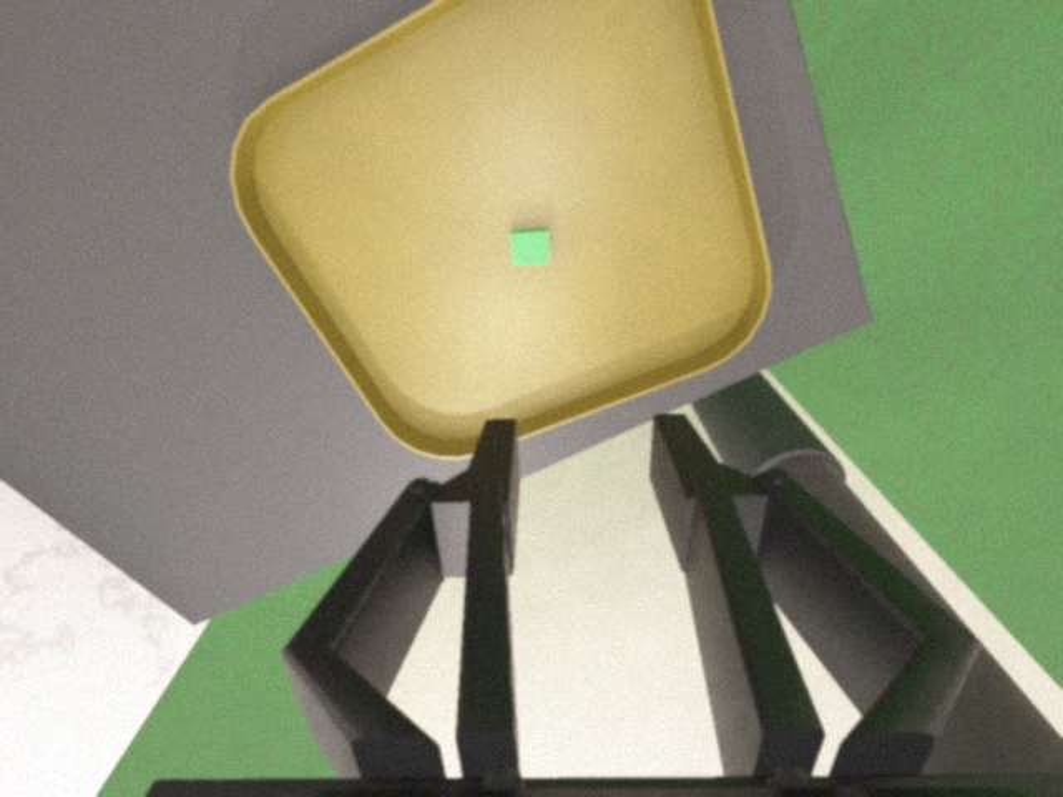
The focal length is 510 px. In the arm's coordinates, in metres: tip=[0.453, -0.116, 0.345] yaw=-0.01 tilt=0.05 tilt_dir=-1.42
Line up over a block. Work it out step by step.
Block: pixel (530, 246)
Where the gripper would land: (555, 252)
Error right in the image ≈ -0.018 m
Error up in the image ≈ 0.008 m
Image right, in the arm's axes = (cos(yaw), sin(yaw)) = (cos(-0.01), sin(-0.01)) = (1.000, -0.010)
Image up, in the arm's axes = (-sin(yaw), cos(yaw)) = (0.010, 1.000)
Move = error right × image right + error up × image up = -0.018 × (1.000, -0.010) + 0.008 × (0.010, 1.000) = (-0.018, 0.008) m
New position = tip + move = (0.453, -0.116) + (-0.018, 0.008) = (0.435, -0.108) m
Length of the move = √((-0.018)² + 0.008²) = 0.01970 m
Lined up already (within 0.02 m)? 0.01970 < 0.02, so yes
